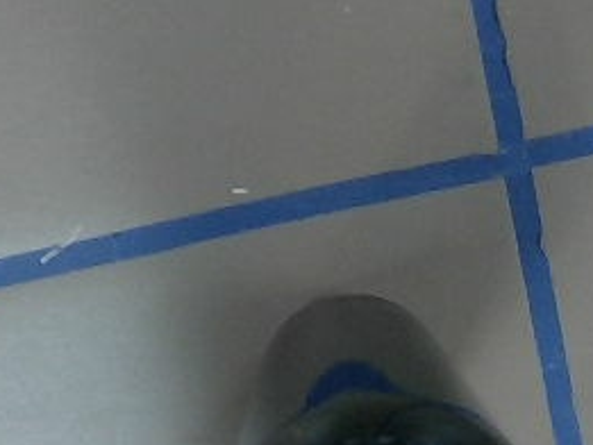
Not the pixel distance, the real one: how far is pixel <357, 221> from pixel <457, 337>? Answer in a sentence. The estimated distance from pixel <457, 337> to pixel <357, 221> is 5.5cm.
If you stretched a string from pixel <105, 191> straight to pixel <523, 200>, how long would it be? Answer in a sentence. The actual distance between pixel <105, 191> and pixel <523, 200> is close to 14.6cm.
please estimate depth for pixel <457, 337>
Answer in a sentence. The scene depth at pixel <457, 337> is 37.1cm.
Let me know the depth of pixel <23, 228>. Answer in a sentence. The scene depth at pixel <23, 228> is 36.8cm.
Could you tell me how far apart pixel <455, 1> and pixel <532, 289> really are? Answer in a sentence. Pixel <532, 289> lies at a distance from pixel <455, 1> of about 10.4cm.
camera to pixel <357, 221> distance pls
Answer in a sentence. Pixel <357, 221> is at a depth of 36.8cm.
Pixel <455, 1> is how far from the camera? Answer in a sentence. Seen from the camera, pixel <455, 1> lies at a depth of 36.4cm.
